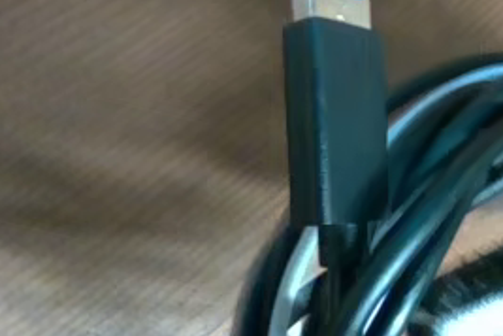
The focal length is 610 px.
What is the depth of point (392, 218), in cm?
9.9
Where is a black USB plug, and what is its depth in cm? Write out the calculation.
Position in the image: (330, 42)
Edges: (284, 81), (384, 78)
Apparent size = sqrt((384 - 284)**2 + (81 - 78)**2) = 100 px
Real size ~ 1.7 cm
Distance = focal length * real size / apparent size = 610 * 1.7 / 100 = 10.4 cm
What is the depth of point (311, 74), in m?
0.09
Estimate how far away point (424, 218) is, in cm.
9.7
